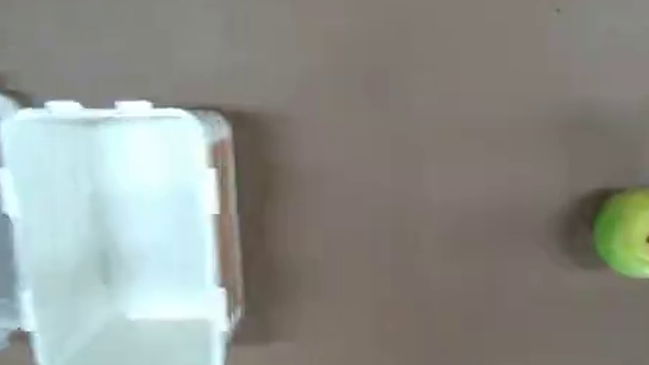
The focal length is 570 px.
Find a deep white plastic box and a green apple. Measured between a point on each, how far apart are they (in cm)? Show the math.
Deep white plastic box: pixel (119, 195), depth ~ 52.6 cm
Green apple: pixel (639, 227), depth ~ 49.6 cm
Offset in the image plane ~ 47.2 cm
Depth offset = 52.6 - 49.6 = 3.0 cm
Straight-line distance = sqrt(offset in the image plane**2 + depth offset**2) = sqrt(47.2**2 + 3.0**2) = 47.3 cm
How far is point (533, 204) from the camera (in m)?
0.548
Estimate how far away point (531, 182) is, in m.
0.543
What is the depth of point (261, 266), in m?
0.550
